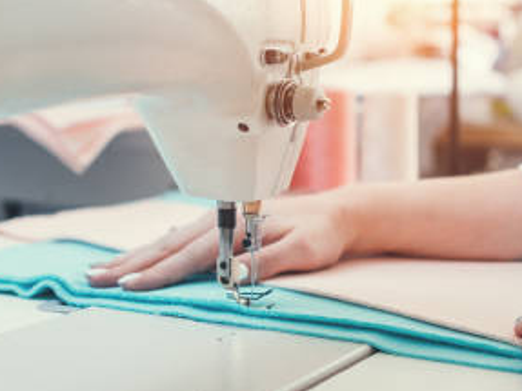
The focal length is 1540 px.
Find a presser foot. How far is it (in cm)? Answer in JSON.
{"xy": [250, 246], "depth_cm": 107.4}
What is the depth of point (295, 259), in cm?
114.8
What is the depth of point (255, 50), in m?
1.020
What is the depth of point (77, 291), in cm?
111.2
